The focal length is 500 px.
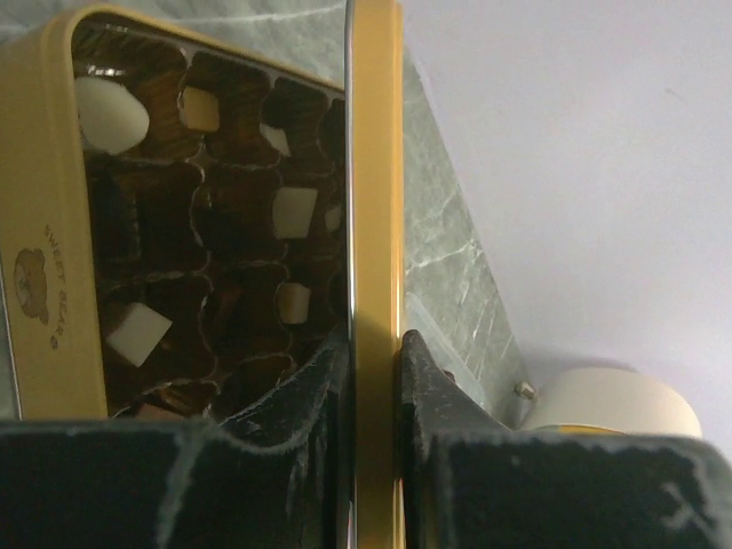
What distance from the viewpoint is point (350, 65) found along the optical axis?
11.2 cm

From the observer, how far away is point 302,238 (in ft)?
0.845

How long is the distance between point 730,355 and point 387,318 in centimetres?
65.5

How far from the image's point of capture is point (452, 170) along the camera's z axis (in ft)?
1.723

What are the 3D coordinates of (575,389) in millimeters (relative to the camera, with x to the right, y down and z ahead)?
(287, 157, 652)

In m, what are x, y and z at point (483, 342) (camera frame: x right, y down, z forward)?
(0.149, 0.086, 0.616)

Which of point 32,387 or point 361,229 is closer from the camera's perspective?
point 361,229

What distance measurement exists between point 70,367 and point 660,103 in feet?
1.473

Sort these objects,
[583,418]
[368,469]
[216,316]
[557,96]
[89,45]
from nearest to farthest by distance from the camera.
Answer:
[368,469], [89,45], [216,316], [557,96], [583,418]

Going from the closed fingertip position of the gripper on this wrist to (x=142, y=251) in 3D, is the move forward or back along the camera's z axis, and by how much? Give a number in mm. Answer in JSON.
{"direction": "forward", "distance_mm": 36}

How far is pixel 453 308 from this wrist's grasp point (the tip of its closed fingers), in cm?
39.8

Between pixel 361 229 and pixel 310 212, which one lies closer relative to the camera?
pixel 361 229

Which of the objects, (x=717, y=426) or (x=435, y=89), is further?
(x=717, y=426)

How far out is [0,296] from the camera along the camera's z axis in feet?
0.627

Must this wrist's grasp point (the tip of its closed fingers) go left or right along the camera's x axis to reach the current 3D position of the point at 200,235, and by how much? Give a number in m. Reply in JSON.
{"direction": "left", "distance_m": 0.071}

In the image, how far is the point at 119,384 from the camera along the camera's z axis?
179 millimetres

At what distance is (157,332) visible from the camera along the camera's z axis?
0.631 ft

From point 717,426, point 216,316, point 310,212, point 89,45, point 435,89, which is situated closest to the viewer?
point 89,45

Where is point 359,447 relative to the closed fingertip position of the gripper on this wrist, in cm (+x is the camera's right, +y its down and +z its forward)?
(-0.6, 2.2, -3.3)

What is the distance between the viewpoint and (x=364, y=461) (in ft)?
0.379

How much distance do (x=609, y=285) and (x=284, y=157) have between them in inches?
18.62

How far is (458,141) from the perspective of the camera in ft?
1.659

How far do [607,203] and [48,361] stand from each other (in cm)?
48.7

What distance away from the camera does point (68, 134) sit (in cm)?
15.7

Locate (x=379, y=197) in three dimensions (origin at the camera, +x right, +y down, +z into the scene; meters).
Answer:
(0.003, -0.018, 0.115)

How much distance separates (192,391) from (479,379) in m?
0.465

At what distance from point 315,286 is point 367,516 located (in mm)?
163
